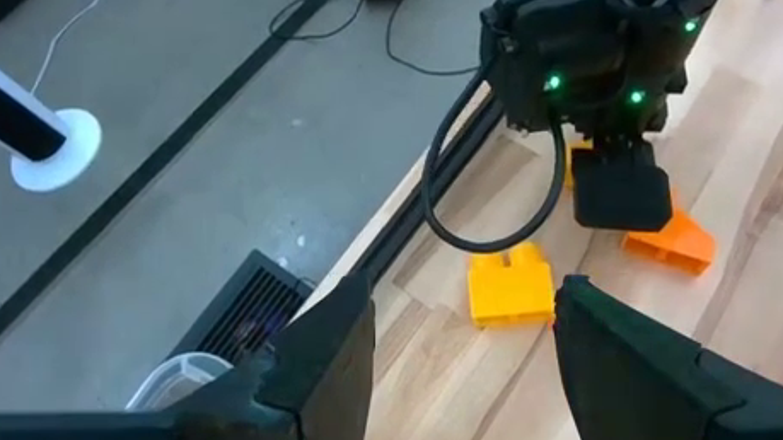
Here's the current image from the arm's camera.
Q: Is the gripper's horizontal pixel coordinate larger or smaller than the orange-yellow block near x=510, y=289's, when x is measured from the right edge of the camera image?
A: larger
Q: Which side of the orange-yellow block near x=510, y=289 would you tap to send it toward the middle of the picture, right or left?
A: right
